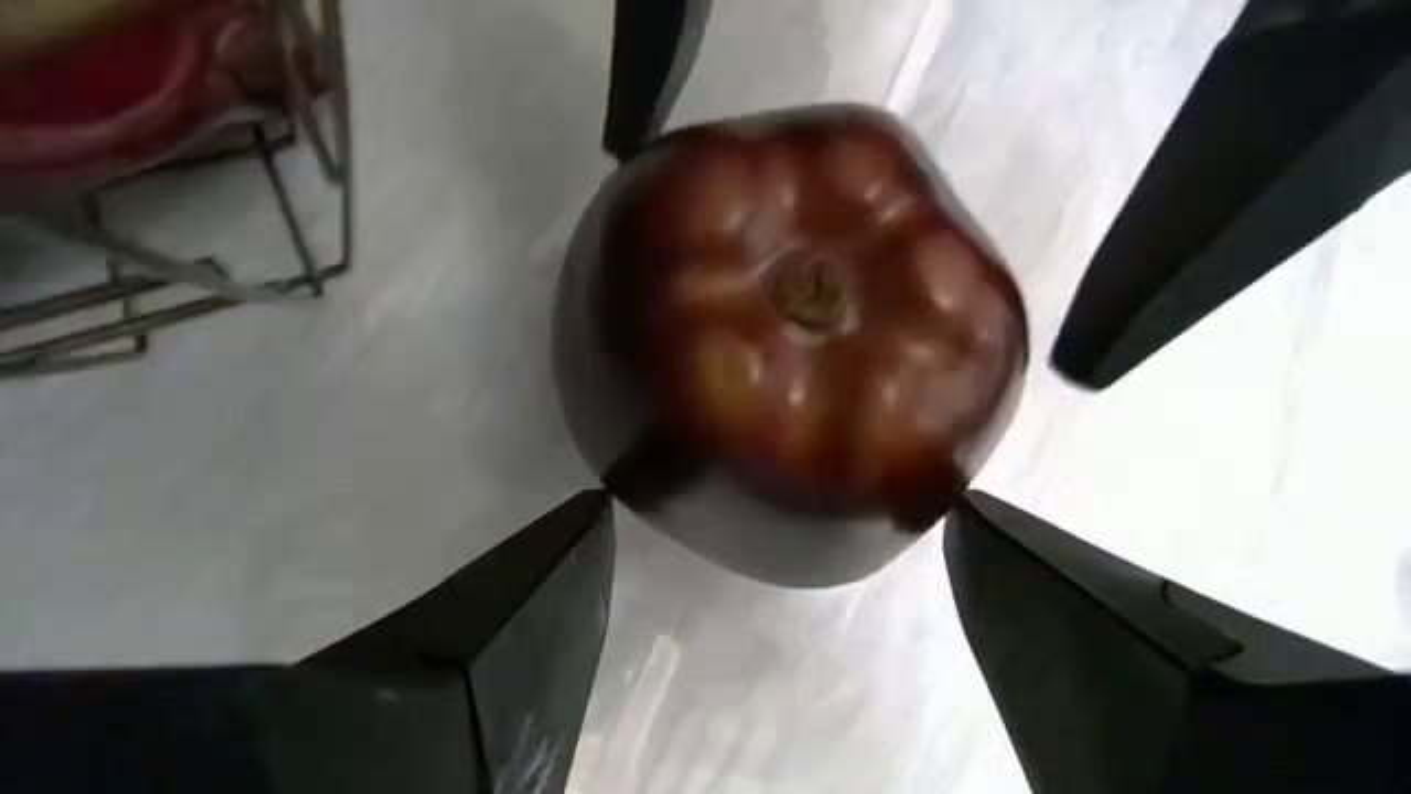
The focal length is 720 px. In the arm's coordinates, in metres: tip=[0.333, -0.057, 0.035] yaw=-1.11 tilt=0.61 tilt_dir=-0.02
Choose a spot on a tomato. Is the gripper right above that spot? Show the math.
Tomato: at (805, 309)
Spot straight below the gripper: (784, 521)
Gap right in the picture ≈ -0.011 m, ignoring height (the point only appears right of the landing spot because of the viewpoint)
Gap up in the picture ≈ 0.023 m
Picture right, in the arm's axes = (cos(yaw), sin(yaw)) = (cos(-1.11), sin(-1.11)) = (0.445, -0.896)
Picture up, in the arm's axes = (-sin(yaw), cos(yaw)) = (0.896, 0.445)
Move = gap right * picture right + gap up * picture up = -0.011 * (0.445, -0.896) + 0.023 * (0.896, 0.445) = (0.016, 0.020) m
Goal = tip + move = (0.333, -0.057) + (0.016, 0.020) = (0.349, -0.037) m
Length of the move = sqrt(0.016^2 + 0.020^2) = 0.026 m
Lined up (within 0.02 m)? 0.026 >= 0.02, so no
